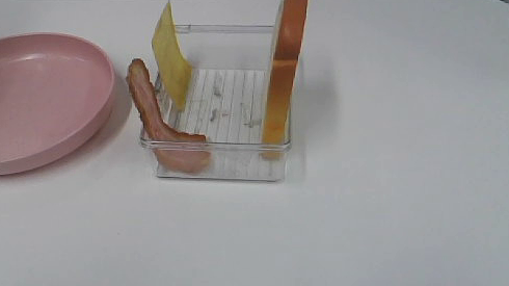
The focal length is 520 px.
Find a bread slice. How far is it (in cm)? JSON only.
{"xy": [291, 19], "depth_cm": 42.0}
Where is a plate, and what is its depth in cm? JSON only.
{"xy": [16, 102], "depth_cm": 55.5}
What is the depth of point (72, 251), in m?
0.434
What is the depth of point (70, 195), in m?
0.476
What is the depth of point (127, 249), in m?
0.433
